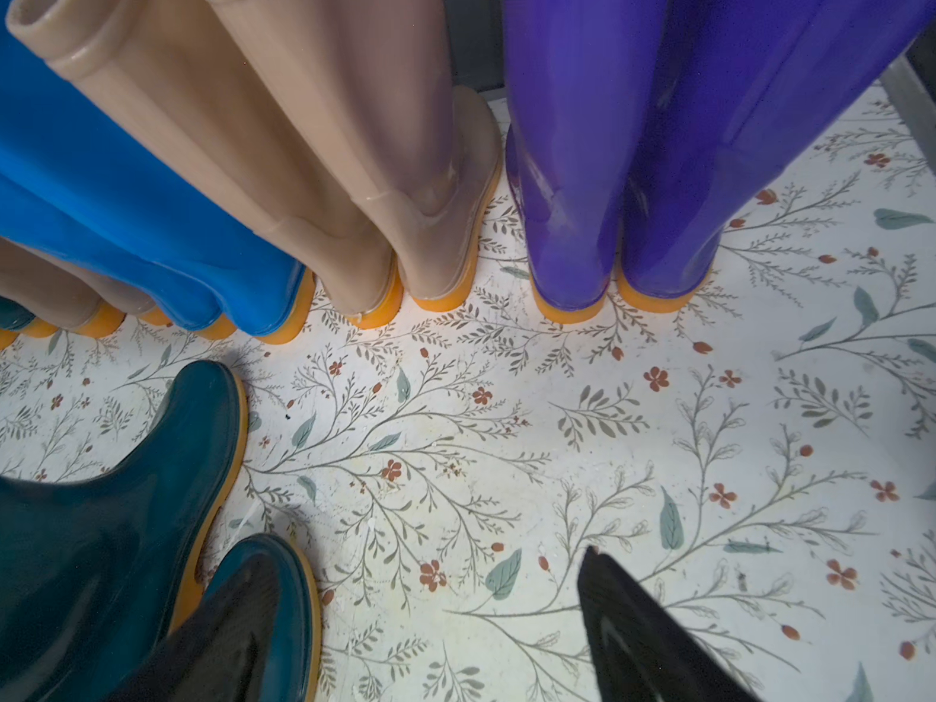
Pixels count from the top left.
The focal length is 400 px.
In a pixel editor, which arrow, left or right, would you hold to drag a marker placed on the back purple boot at pixel (777, 65) over to the back-corner beige boot at pixel (350, 63)? Return JSON.
Answer:
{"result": "left"}
Which direction, left or right from the camera's perspective, does the back-corner beige boot at pixel (350, 63) travel if someone pushes it directly away from the back purple boot at pixel (777, 65)? Return JSON.
Answer:
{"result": "left"}
